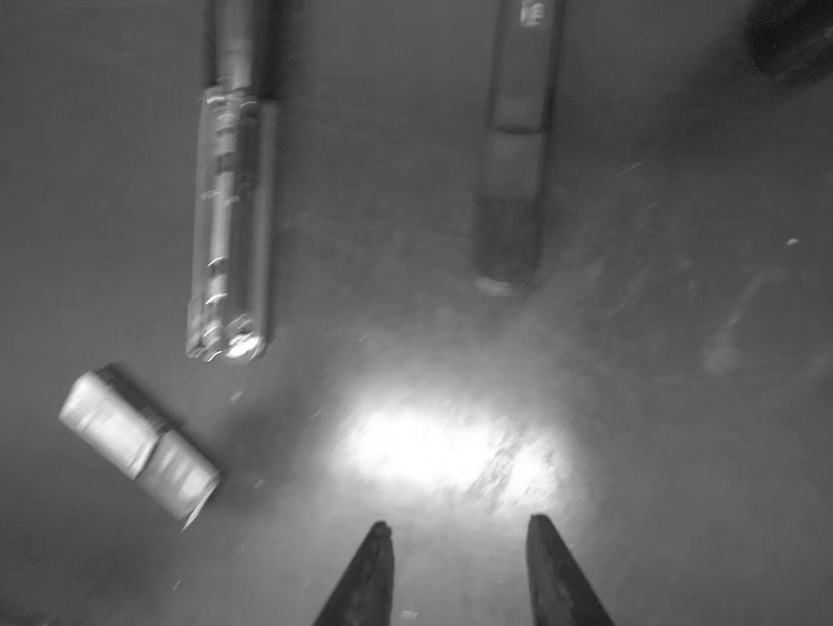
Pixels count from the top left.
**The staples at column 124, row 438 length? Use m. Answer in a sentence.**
It's 0.121 m long.

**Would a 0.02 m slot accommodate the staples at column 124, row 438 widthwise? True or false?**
false

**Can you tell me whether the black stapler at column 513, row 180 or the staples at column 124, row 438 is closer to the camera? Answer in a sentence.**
The black stapler sits closer.

